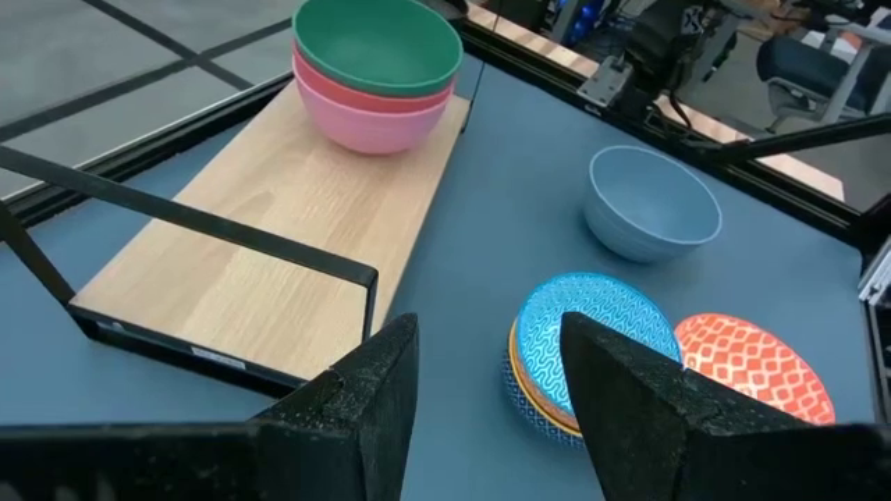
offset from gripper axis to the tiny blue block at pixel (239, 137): can't see any tiny blue block
pink bowl position in the image: (372, 114)
